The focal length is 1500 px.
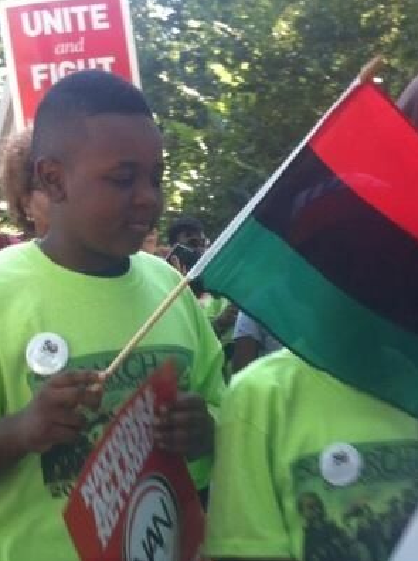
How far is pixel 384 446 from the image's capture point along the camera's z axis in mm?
2425

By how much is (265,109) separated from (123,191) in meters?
11.5

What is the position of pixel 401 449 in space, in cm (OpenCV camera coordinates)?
(32, 28, 245)

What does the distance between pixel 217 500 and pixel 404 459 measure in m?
0.32

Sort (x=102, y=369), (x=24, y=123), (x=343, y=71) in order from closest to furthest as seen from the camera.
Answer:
(x=102, y=369) → (x=24, y=123) → (x=343, y=71)

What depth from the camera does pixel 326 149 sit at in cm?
240

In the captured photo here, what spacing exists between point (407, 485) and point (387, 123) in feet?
1.92

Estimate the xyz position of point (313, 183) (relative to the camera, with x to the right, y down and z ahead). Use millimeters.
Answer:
(168, -155, 2419)

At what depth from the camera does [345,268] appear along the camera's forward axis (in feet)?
8.03

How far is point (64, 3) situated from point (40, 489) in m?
5.30

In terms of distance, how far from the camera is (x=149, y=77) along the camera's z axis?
66.1ft

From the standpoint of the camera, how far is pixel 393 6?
12.1 meters

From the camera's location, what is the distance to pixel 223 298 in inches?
98.4

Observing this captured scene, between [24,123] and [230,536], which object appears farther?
[24,123]

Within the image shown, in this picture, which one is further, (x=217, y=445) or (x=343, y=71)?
(x=343, y=71)

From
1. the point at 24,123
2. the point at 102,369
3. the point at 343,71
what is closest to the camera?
the point at 102,369

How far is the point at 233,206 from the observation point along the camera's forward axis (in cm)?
1358

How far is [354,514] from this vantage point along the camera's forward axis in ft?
7.79

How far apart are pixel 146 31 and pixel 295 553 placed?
18.4 meters

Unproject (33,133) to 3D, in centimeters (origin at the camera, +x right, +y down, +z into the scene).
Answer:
(-29, -24, 251)

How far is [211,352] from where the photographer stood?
8.81ft

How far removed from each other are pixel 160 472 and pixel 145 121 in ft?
1.86

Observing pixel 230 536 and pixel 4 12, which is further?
pixel 4 12
